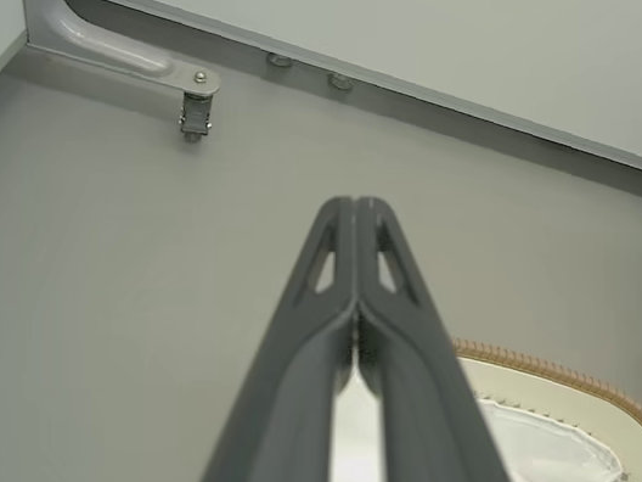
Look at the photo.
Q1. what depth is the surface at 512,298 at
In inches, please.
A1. I'd say 27.3 in.

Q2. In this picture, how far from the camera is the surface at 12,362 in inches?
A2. Around 20.0 in.

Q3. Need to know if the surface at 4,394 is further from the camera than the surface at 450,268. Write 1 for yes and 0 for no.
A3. 0

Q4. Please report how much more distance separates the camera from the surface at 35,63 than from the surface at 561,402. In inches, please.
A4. Around 9.3 in, I think.

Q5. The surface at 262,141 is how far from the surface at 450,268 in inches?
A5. It comes to 10.9 in.

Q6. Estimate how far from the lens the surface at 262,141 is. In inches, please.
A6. I'd say 29.1 in.

